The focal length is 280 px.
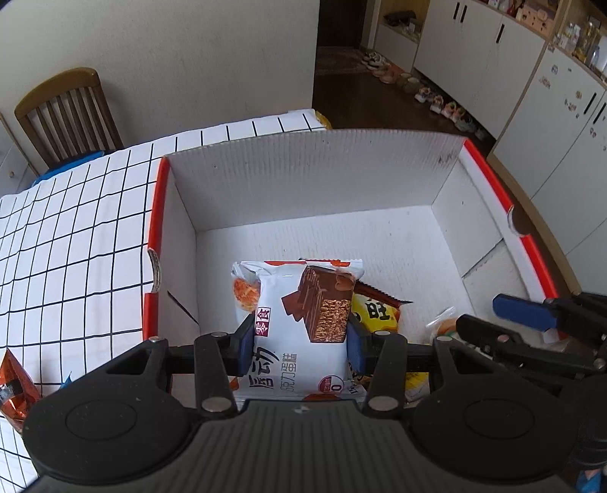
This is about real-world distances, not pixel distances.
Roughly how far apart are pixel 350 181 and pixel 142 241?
0.222 metres

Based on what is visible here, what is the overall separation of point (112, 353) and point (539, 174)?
1.813 metres

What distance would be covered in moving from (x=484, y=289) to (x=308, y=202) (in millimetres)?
189

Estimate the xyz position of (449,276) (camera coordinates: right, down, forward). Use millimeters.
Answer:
(152, 23, 262)

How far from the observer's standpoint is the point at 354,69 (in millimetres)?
1953

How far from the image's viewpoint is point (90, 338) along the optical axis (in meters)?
0.214

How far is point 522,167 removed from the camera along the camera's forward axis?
1.206m

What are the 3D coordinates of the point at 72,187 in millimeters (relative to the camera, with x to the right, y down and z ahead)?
(-334, -97, 306)

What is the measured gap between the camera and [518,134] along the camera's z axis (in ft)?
3.769

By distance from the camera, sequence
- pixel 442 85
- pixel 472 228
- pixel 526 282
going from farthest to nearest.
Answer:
pixel 442 85, pixel 472 228, pixel 526 282

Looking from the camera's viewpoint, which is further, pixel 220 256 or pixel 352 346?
pixel 220 256

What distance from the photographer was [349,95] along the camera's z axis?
1738 mm

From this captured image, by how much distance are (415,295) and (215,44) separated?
38.25 inches

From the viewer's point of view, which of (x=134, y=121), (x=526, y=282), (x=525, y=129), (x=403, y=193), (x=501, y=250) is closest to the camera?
(x=526, y=282)

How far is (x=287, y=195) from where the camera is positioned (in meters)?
0.253

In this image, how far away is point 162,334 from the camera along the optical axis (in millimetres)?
138

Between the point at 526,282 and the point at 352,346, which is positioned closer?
the point at 352,346

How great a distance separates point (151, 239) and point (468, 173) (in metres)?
0.264

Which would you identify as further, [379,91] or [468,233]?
[379,91]

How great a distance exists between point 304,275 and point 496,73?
6.022ft

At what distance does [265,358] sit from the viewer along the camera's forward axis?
12.8cm

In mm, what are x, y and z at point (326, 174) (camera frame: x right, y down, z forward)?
(23, -69, 240)

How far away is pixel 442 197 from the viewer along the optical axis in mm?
277
